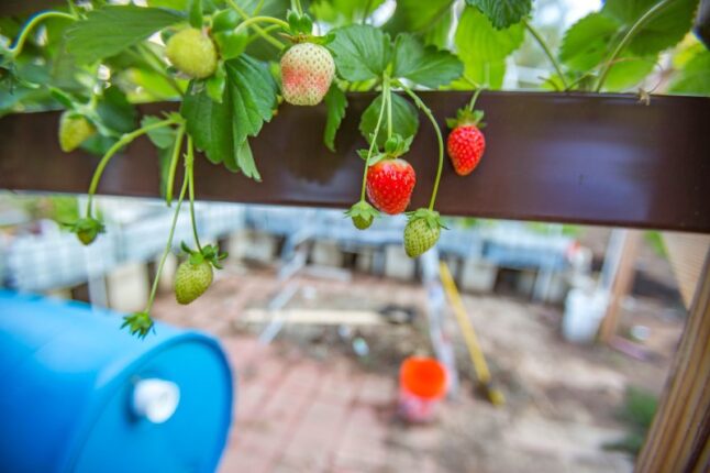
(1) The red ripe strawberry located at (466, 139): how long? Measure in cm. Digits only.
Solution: 4.2
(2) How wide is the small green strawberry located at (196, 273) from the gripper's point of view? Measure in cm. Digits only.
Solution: 1.8
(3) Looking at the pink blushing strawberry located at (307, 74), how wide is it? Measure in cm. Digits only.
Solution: 2.8
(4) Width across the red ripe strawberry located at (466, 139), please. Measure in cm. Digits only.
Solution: 1.8
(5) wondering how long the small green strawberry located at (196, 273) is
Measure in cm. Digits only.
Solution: 3.3
